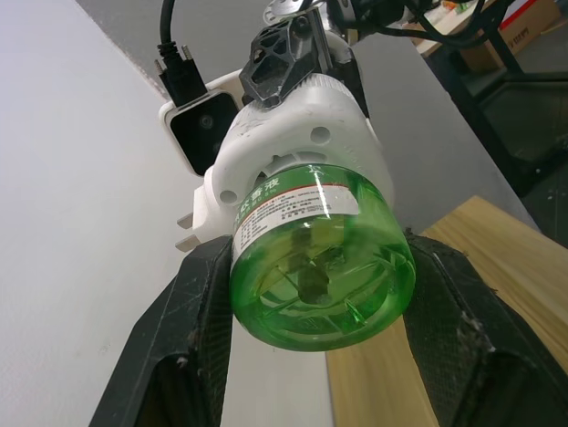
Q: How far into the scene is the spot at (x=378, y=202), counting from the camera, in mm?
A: About 85 millimetres
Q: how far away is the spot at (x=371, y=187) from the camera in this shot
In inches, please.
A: About 3.5 inches
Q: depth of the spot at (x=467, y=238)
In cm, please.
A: About 47.4 centimetres
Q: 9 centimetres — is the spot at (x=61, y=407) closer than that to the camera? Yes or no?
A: No
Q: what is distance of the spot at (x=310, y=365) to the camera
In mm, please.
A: About 438 millimetres
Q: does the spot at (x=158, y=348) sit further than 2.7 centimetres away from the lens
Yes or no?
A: Yes
